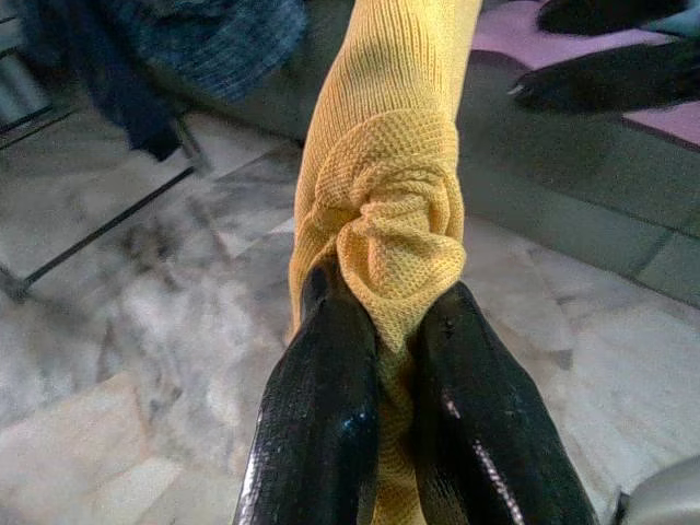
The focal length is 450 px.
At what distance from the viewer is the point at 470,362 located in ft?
0.204

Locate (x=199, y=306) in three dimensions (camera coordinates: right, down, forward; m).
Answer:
(-0.347, 0.103, 0.995)

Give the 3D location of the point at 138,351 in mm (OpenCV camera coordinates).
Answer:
(-452, 191, 925)

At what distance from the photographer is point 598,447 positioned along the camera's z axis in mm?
782

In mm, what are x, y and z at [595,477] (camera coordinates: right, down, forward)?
(418, 372, 751)

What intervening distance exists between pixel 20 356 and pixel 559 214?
3.906ft

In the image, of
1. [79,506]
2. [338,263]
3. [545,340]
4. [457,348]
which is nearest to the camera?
[457,348]

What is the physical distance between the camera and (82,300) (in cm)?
101.9

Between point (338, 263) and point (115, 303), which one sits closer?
point (338, 263)

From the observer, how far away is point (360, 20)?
0.111 meters

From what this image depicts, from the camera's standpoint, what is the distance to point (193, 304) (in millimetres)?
1001

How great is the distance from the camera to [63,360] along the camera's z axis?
36.17 inches

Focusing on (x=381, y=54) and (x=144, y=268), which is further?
(x=144, y=268)

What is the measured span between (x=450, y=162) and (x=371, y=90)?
29 millimetres

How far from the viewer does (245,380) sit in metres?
0.875

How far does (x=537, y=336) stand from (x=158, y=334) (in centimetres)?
81.2

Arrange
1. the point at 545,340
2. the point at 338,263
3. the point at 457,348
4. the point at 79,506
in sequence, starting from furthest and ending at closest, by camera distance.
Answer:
the point at 545,340 > the point at 79,506 > the point at 338,263 > the point at 457,348

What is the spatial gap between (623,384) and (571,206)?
36.6 cm

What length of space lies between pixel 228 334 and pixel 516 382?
37.03 inches

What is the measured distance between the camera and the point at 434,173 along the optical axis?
3.15 inches

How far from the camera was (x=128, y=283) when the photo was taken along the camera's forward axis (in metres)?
1.047

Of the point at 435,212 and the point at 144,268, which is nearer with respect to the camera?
the point at 435,212

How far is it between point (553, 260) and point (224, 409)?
81.4cm
